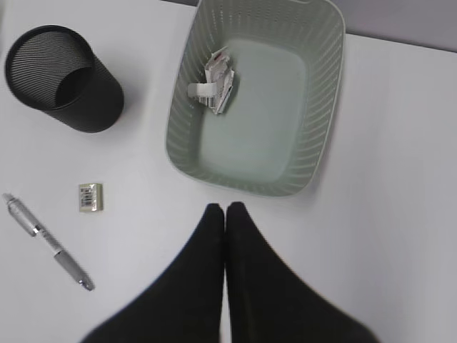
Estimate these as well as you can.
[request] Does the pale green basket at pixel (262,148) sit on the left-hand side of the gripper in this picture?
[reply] No.
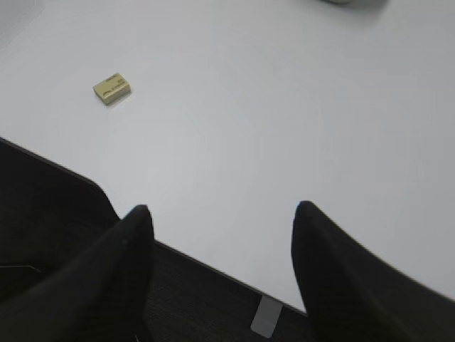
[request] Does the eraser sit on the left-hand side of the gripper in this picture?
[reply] Yes.
